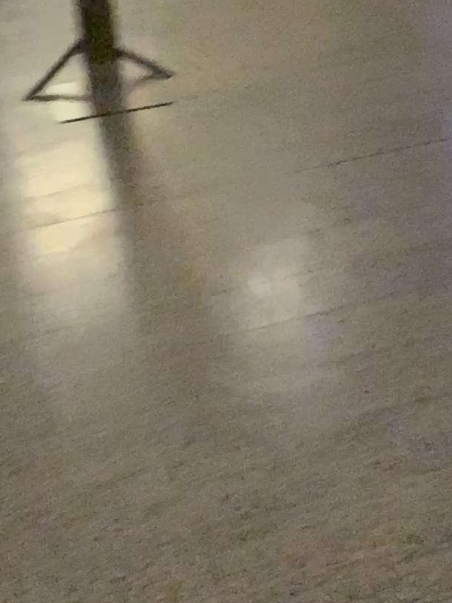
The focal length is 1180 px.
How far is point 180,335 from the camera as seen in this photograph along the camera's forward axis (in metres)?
2.66

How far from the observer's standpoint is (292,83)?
13.3ft

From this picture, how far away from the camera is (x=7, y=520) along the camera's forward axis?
2.16 m

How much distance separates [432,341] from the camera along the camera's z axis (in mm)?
2550

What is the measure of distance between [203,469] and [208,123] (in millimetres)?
1785

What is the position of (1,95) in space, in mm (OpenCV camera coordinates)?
(-813, -746, 4235)

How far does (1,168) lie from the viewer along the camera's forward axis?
362 cm

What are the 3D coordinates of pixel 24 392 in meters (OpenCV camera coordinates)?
(-0.43, 0.19, 2.52)

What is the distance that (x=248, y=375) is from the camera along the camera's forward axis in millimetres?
2507

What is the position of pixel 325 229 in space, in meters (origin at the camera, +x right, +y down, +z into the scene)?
(0.26, -0.19, 3.05)

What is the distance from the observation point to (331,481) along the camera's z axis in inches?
85.8

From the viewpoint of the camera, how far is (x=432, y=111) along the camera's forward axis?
3707mm

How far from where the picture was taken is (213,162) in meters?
3.51
